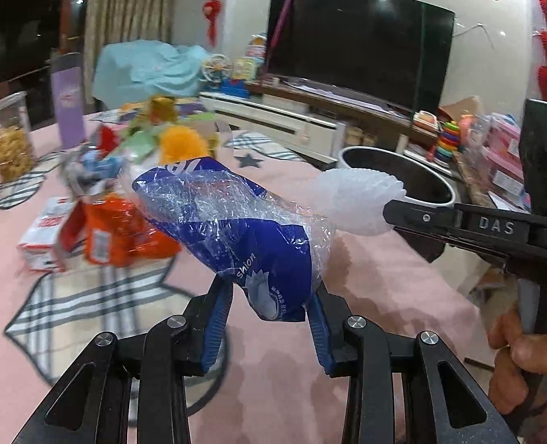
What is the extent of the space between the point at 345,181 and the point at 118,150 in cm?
24.9

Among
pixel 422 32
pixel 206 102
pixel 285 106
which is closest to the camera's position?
pixel 422 32

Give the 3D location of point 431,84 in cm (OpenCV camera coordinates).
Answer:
(86.3, -72.8, 99.7)

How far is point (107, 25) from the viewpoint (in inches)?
55.67

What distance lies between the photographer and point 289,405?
0.12 meters

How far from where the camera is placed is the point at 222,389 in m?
0.12

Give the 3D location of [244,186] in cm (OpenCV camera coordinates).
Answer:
(-1.2, -1.6, 10.8)

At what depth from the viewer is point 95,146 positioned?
25.4cm

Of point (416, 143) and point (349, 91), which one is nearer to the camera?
point (416, 143)

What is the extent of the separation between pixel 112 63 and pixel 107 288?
228.8 cm

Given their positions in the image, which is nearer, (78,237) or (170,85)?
(78,237)

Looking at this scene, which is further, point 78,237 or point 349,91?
point 349,91

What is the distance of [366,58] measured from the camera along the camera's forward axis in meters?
1.14

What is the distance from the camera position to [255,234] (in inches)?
3.84

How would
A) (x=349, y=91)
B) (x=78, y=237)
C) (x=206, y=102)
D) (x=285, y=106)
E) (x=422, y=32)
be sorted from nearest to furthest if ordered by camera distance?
1. (x=78, y=237)
2. (x=422, y=32)
3. (x=349, y=91)
4. (x=285, y=106)
5. (x=206, y=102)

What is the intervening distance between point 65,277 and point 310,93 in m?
1.51

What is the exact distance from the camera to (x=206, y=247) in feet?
0.33

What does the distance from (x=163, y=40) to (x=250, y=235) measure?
9.868ft

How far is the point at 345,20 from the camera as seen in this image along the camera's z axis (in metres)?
1.07

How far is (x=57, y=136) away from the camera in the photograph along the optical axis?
0.41 metres

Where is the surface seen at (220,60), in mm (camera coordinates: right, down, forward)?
(-413, -1275, 1644)

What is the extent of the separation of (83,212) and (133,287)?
0.12 metres

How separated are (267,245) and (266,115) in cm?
156.8
